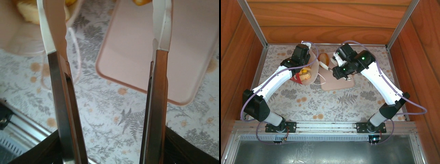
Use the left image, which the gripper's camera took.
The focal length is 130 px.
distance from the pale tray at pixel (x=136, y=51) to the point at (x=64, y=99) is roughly 12 inches
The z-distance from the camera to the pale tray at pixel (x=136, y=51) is 14 inches.
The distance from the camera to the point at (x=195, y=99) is 13 inches.
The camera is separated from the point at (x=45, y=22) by 3 inches.
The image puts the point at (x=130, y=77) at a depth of 14 inches.
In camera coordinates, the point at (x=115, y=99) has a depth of 15 inches.
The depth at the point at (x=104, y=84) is 15 inches.
